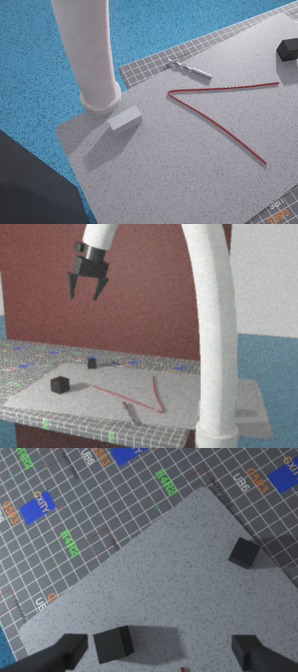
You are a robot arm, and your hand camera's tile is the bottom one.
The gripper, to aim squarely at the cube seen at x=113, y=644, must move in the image down.
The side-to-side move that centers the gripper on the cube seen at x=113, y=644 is 6.5 cm to the left.
